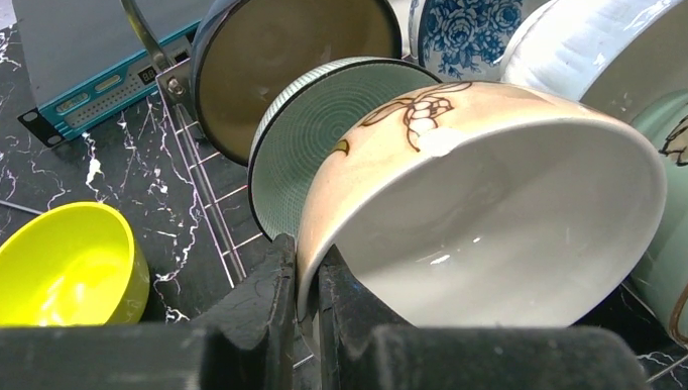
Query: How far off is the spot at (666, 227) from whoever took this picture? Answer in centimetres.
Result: 16.0 centimetres.
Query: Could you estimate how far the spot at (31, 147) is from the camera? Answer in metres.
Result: 0.410 metres.
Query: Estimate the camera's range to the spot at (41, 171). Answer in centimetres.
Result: 38.7 centimetres.
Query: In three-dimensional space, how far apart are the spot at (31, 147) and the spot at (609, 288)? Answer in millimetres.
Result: 483 millimetres.
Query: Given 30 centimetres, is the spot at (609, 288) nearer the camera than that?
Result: Yes.
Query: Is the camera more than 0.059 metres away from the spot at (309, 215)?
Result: Yes.
